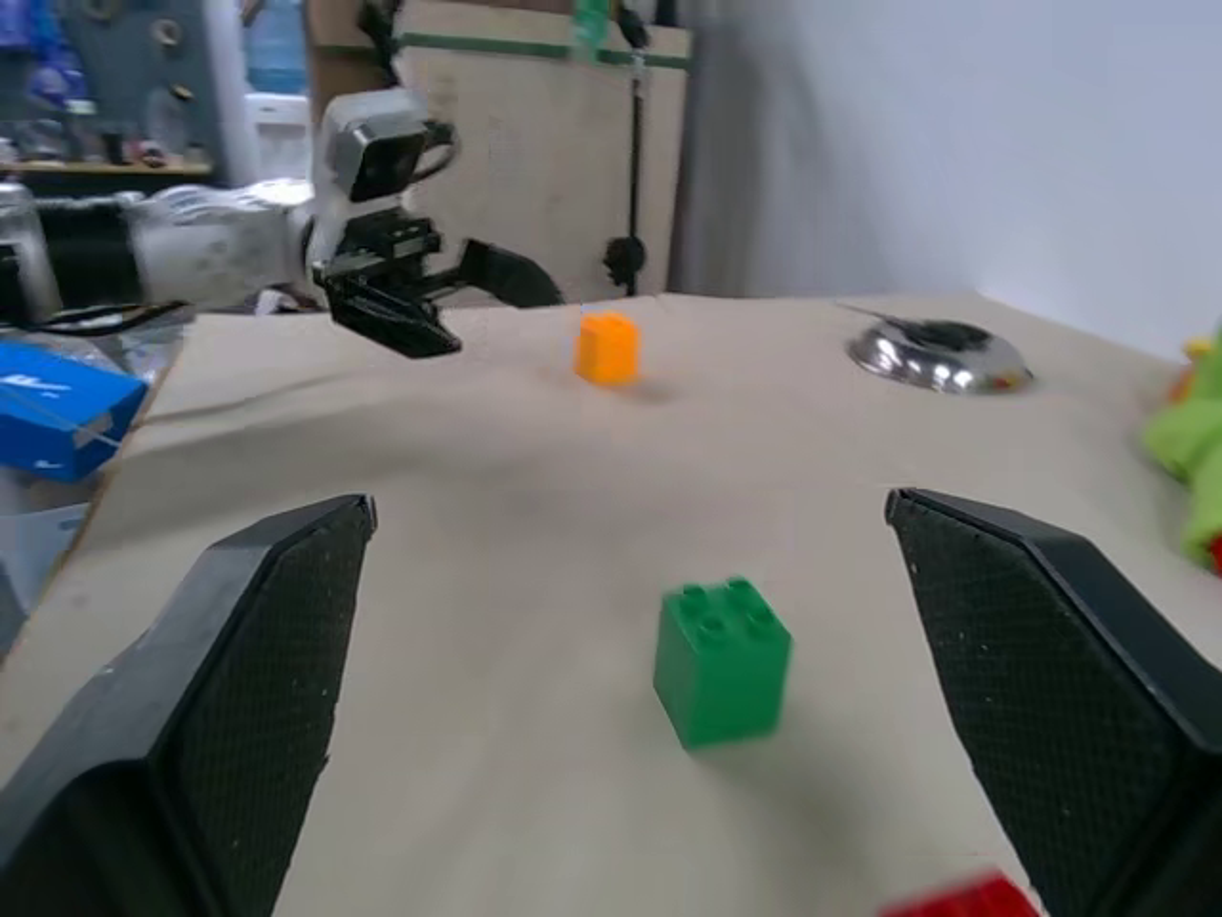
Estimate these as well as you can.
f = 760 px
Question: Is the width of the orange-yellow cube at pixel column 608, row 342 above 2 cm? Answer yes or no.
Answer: yes

